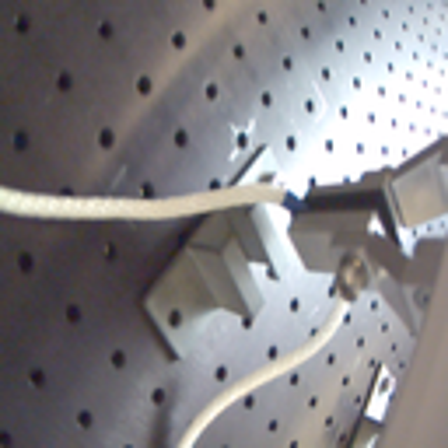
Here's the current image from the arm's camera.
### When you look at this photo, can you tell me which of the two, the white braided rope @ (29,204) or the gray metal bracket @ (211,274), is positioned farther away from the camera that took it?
The gray metal bracket.

